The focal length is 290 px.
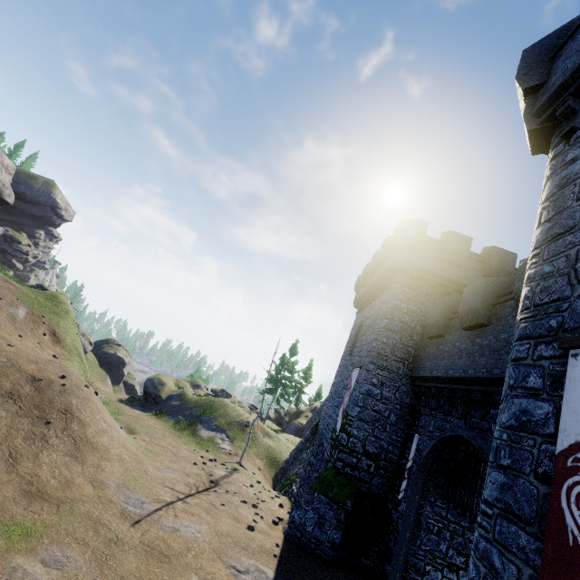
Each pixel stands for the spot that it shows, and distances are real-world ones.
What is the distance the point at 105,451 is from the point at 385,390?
13.3 meters

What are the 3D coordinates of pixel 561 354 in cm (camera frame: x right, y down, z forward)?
(427, 102, 456)

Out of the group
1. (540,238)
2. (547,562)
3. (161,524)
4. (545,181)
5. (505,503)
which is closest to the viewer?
(547,562)

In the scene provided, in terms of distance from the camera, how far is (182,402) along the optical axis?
92.5 ft

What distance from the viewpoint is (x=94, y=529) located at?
8.51 m

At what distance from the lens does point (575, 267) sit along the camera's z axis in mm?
4957

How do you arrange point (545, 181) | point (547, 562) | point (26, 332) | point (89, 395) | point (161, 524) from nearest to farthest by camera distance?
point (547, 562), point (545, 181), point (161, 524), point (89, 395), point (26, 332)

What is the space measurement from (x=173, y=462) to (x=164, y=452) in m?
1.51

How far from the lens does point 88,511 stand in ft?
29.8

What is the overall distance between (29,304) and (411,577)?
86.2ft

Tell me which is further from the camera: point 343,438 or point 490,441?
point 343,438

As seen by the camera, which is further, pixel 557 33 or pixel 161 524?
pixel 161 524

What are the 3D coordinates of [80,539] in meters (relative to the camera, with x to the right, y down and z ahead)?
(-5.76, 6.86, 7.96)

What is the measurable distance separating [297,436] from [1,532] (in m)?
38.0

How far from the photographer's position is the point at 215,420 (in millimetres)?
25031

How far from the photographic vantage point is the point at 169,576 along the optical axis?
796 centimetres

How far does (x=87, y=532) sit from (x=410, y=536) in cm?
1102

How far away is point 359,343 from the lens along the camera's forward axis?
19891 mm

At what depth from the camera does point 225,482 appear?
53.1 ft

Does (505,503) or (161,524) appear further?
(161,524)

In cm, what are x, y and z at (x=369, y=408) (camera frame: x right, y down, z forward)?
(407, 606, 1487)

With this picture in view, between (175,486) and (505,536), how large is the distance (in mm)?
13599

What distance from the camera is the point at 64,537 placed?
307 inches
